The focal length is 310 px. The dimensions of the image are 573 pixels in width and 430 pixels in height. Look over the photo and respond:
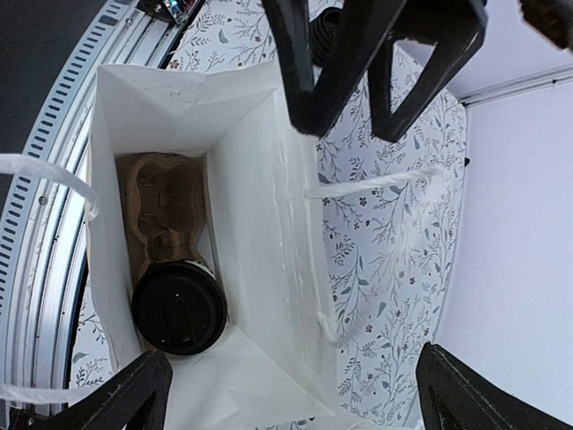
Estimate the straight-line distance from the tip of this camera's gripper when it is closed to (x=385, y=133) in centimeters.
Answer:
11.6

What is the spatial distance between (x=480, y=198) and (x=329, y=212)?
452 mm

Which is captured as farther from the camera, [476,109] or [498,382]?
[476,109]

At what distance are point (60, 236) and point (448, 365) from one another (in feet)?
1.319

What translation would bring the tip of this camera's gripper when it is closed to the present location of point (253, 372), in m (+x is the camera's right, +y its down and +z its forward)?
(-0.029, 0.076, 0.130)

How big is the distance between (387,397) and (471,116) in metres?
0.774

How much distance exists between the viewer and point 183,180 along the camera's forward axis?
0.345 meters

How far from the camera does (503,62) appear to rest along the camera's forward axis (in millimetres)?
571

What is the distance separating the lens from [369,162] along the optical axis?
0.535 metres

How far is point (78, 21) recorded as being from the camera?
11.97 inches

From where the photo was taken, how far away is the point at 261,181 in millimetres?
221

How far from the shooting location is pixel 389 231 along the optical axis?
0.554 metres

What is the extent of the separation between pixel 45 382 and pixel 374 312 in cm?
55.3

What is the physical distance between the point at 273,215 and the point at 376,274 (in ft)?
1.252

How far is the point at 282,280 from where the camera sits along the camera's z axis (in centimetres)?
21.6

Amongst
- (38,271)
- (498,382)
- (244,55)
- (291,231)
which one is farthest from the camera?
(498,382)

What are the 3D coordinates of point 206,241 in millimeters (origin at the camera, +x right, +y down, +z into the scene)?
(-99, 34, 361)

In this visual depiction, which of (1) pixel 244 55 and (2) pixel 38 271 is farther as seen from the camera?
(1) pixel 244 55

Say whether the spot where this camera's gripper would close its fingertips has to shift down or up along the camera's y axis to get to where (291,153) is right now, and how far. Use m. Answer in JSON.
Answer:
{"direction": "up", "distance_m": 0.088}

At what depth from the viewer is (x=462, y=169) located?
27.41 inches

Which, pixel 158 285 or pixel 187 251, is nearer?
pixel 158 285

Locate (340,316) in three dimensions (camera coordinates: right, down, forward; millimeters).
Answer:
(90, 177, 496)

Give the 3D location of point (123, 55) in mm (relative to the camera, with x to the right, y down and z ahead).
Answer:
(-227, -216, 340)

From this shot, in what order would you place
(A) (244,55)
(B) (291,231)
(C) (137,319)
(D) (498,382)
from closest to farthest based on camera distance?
(B) (291,231), (C) (137,319), (A) (244,55), (D) (498,382)

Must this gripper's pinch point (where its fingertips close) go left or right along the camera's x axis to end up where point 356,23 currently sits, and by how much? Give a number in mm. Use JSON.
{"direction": "right", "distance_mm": 19}

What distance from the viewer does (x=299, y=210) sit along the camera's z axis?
0.602ft

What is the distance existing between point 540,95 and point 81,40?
962 mm
